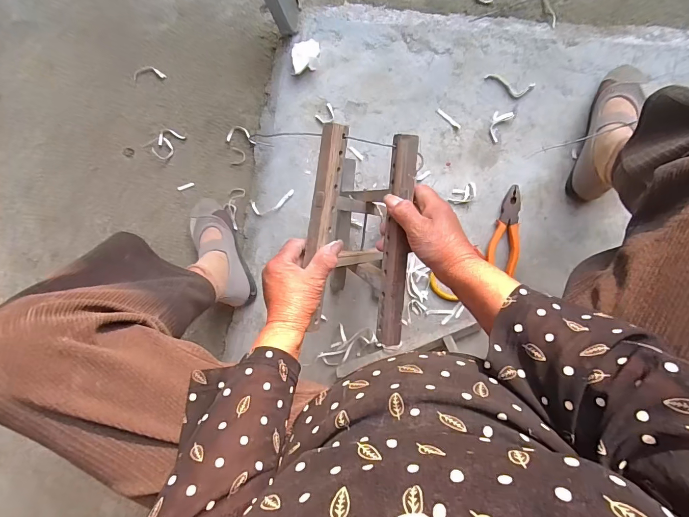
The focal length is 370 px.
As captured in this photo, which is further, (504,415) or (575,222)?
(575,222)

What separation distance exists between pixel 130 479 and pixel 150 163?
2.173ft

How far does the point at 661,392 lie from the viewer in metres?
0.23

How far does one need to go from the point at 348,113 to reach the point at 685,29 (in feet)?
2.03

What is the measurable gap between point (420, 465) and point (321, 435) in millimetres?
105

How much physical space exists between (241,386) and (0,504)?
960mm

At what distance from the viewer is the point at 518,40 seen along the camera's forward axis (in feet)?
2.19

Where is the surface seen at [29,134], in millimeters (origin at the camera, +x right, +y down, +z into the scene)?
(-712, -281, 826)

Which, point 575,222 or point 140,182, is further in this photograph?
point 140,182

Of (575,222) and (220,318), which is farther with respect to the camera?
(220,318)

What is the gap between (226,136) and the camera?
769 mm

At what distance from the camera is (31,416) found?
30.0 centimetres

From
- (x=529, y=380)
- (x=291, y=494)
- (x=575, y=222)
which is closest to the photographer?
(x=291, y=494)

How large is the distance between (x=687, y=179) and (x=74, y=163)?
1035 mm

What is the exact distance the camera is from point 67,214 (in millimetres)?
828

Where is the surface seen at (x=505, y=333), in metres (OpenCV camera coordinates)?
(0.138, 0.064, 0.313)

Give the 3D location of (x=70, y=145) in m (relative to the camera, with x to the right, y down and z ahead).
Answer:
(-0.615, -0.254, 0.820)

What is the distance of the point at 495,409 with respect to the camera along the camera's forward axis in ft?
0.86

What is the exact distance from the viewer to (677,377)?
0.23 meters

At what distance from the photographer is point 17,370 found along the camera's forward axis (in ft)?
0.98

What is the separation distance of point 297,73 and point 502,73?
0.38m

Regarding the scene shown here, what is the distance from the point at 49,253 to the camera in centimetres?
83.2

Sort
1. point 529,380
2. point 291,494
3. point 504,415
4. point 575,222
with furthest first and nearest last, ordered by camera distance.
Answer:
1. point 575,222
2. point 529,380
3. point 504,415
4. point 291,494
